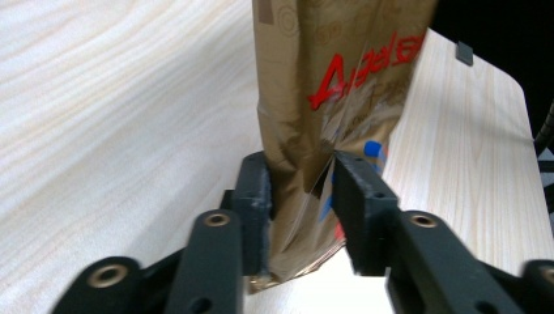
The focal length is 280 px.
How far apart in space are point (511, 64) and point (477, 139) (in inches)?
9.50

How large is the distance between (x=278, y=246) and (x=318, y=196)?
2.2cm

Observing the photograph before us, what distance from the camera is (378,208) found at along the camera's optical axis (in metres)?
0.073

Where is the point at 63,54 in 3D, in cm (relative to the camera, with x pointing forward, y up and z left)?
(17.1, 6.3, 13.0)

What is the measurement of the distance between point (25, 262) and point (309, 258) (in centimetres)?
11.6

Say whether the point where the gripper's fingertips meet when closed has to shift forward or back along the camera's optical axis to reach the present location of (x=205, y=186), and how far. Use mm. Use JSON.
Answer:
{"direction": "forward", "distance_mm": 40}

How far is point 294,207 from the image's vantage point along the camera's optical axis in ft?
0.301

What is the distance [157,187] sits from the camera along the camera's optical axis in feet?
0.476

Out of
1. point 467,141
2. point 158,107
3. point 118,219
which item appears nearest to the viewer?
point 118,219

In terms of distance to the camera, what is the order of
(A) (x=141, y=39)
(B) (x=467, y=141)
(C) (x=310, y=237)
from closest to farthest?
(C) (x=310, y=237) < (A) (x=141, y=39) < (B) (x=467, y=141)

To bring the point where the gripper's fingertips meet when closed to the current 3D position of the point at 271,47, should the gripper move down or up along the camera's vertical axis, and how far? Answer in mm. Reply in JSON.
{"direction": "up", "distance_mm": 33}

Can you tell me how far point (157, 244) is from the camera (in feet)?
0.429

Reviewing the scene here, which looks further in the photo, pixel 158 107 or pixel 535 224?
pixel 535 224

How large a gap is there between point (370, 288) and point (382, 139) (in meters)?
0.090

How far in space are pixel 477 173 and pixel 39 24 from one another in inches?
13.17

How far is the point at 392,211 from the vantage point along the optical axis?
0.074 m

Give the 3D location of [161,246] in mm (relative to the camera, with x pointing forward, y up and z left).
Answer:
(131, -41, 54)

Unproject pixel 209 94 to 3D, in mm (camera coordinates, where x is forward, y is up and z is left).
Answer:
(190, 42, 45)

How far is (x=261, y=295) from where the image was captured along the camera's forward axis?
0.408 ft

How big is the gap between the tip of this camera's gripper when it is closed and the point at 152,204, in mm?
78

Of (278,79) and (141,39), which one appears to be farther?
(141,39)

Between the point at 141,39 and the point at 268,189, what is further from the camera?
the point at 141,39

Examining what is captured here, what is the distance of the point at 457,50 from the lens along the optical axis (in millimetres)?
352

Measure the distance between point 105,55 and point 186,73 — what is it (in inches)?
1.99

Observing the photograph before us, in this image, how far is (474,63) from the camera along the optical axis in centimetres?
35.2

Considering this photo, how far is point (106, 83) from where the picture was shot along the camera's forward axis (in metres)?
0.170

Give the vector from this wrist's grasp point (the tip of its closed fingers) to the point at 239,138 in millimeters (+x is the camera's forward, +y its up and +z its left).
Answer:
(65, 19, 33)
